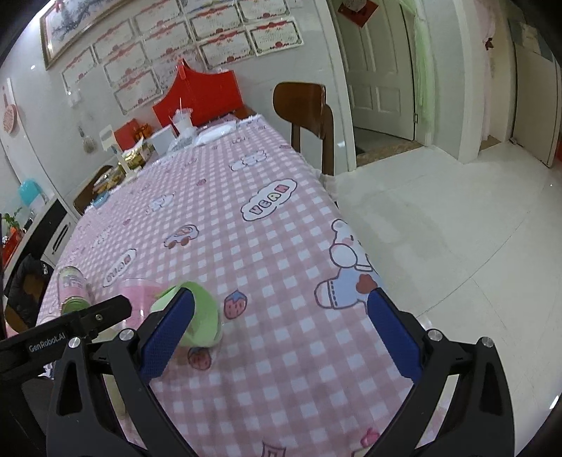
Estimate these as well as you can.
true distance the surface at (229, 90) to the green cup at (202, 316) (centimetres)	99.2
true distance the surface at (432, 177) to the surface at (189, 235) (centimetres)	165.2
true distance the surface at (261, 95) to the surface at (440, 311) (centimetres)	143.3
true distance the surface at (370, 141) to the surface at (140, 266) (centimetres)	208.4
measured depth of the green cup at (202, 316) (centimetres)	17.0
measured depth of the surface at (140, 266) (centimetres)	29.4
